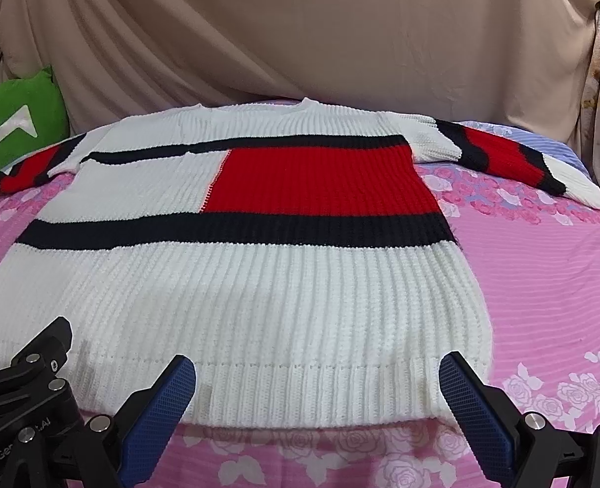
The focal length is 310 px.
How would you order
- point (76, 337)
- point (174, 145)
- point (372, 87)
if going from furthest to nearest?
point (372, 87) → point (174, 145) → point (76, 337)

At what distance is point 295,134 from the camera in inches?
15.39

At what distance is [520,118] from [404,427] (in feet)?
2.096

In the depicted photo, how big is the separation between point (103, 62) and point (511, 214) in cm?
77.8

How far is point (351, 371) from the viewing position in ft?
0.462

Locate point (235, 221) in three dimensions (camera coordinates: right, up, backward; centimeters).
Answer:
(-5.1, 1.8, -23.8)

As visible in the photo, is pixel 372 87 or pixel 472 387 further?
pixel 372 87

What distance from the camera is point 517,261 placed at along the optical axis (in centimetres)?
22.6

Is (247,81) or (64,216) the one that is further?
(247,81)

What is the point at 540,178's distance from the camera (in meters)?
0.342

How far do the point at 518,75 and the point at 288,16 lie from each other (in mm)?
451

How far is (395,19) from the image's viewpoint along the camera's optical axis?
0.416 metres

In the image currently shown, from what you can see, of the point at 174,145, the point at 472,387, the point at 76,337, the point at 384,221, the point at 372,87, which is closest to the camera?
the point at 472,387

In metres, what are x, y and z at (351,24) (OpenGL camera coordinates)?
(0.083, 0.392, -0.434)

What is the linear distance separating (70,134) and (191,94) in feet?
1.168

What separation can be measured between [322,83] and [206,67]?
0.220 metres

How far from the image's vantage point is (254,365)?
145mm

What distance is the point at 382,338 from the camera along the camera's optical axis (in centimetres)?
15.4

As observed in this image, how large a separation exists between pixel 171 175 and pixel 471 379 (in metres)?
0.318

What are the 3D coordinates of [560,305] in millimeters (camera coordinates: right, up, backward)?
(220, -46, -184)

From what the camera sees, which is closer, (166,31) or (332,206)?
(332,206)

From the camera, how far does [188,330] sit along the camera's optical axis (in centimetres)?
16.0

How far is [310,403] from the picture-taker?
0.130m
